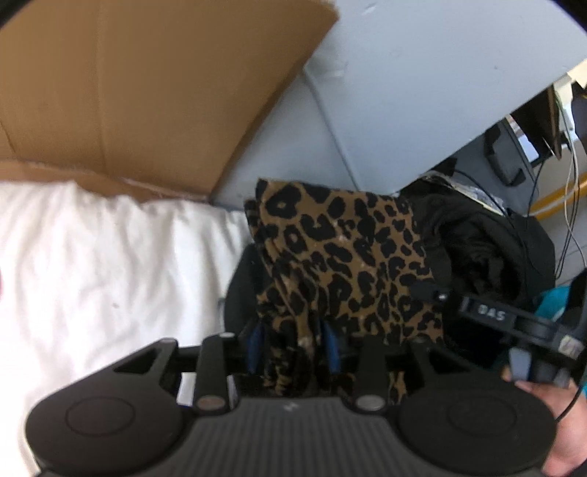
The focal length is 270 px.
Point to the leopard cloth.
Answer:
(340, 257)

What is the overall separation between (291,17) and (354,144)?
0.496 ft

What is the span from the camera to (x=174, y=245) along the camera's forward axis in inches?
8.28

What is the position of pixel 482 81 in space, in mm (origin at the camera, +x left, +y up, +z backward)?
(-164, 146, -157)

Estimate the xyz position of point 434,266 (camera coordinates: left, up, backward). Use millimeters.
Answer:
(-180, -19, -311)

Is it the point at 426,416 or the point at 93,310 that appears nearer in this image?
the point at 426,416

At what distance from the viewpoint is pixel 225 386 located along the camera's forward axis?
66 mm

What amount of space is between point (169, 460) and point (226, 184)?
0.845 ft

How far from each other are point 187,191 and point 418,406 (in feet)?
0.86

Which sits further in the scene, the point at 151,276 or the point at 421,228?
the point at 421,228

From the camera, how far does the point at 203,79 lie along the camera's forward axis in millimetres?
136

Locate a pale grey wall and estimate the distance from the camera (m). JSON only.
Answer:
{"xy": [420, 73], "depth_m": 0.163}

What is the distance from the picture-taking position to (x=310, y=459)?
0.136 feet

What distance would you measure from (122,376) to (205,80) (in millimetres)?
159

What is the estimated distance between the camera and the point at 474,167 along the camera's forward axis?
0.45 meters

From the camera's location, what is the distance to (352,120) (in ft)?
0.69

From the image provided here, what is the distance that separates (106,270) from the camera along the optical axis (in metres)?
0.18

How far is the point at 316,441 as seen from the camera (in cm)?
4.7

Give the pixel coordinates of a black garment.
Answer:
(238, 289)

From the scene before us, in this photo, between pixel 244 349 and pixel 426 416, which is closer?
pixel 426 416
